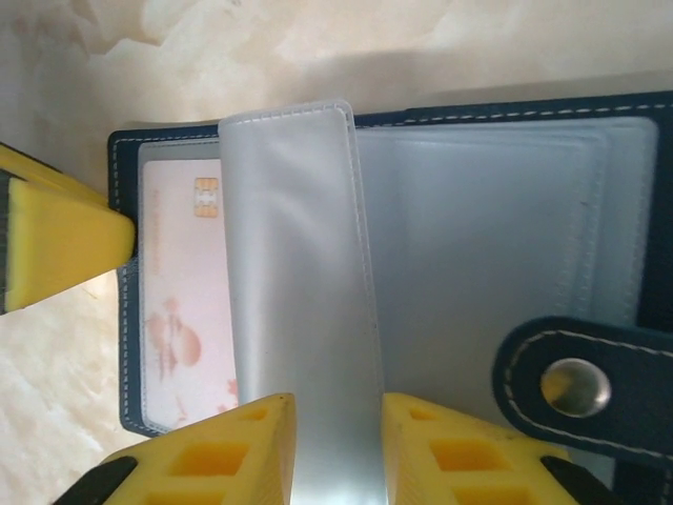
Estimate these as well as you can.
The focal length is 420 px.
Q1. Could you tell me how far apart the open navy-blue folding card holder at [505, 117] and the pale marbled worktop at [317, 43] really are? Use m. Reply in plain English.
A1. Measured point to point, the open navy-blue folding card holder at [505, 117] and the pale marbled worktop at [317, 43] are 0.052 meters apart.

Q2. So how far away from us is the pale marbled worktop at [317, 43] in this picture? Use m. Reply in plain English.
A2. The pale marbled worktop at [317, 43] appears at a camera distance of 0.107 meters.

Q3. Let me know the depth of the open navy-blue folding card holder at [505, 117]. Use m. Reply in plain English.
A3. As far as I can tell, the open navy-blue folding card holder at [505, 117] is 0.090 meters from the camera.

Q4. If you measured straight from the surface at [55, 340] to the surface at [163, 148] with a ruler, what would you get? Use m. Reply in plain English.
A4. The distance from the surface at [55, 340] to the surface at [163, 148] is 0.104 meters.

